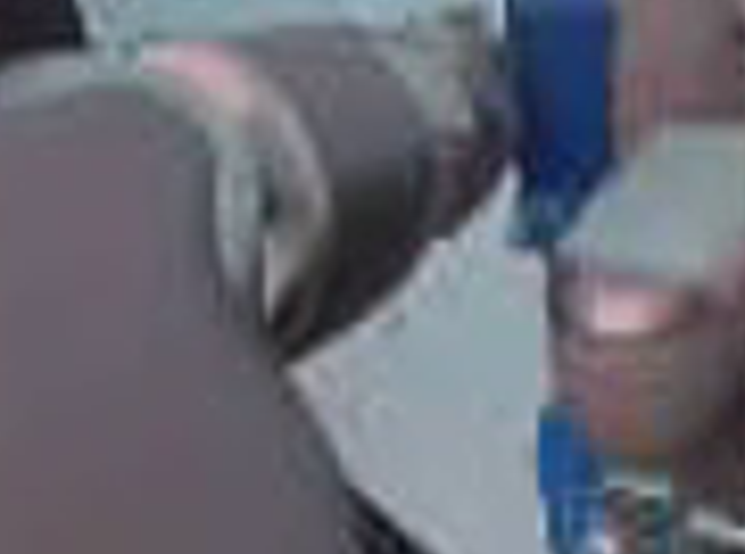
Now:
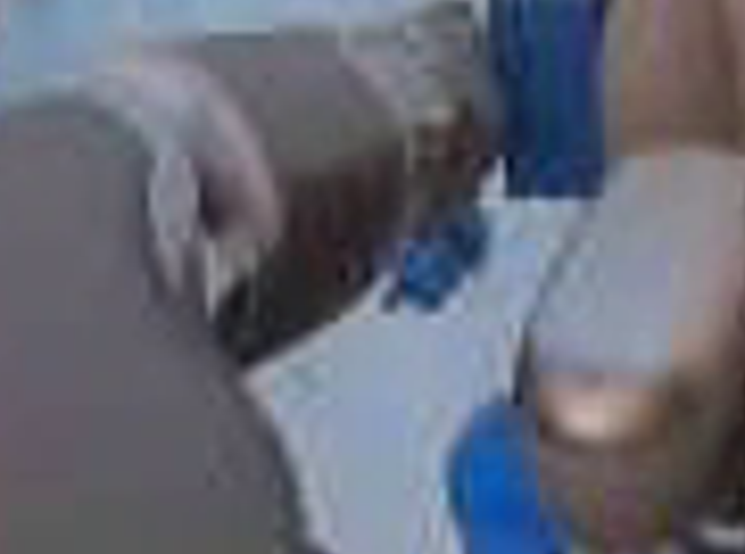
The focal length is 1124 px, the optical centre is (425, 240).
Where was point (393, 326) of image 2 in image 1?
[503, 283]
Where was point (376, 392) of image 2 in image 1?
[472, 350]
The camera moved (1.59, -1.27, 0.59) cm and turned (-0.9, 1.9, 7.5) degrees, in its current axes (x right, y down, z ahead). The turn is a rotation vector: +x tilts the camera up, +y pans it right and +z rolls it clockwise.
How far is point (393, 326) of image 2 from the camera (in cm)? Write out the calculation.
Same point in image 1: (503, 283)
Lens distortion: too large to triangulate
Estimated depth ≈ 23.6 cm
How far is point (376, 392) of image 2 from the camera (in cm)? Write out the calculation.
Same point in image 1: (472, 350)
Lens distortion: too large to triangulate
Estimated depth ≈ 26.0 cm
